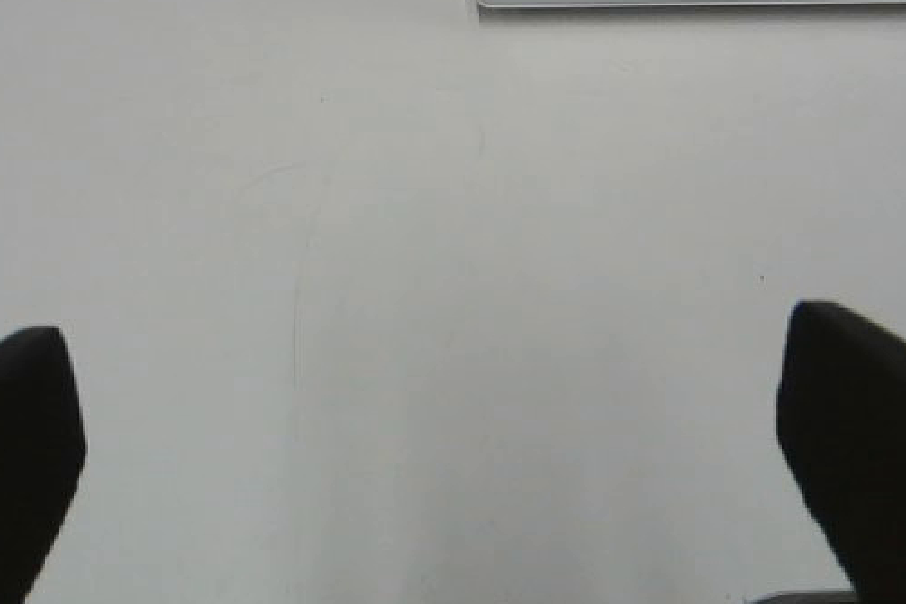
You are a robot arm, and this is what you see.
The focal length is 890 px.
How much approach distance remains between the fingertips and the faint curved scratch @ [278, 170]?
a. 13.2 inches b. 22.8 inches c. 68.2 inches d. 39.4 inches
a
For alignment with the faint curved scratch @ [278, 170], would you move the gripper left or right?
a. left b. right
a
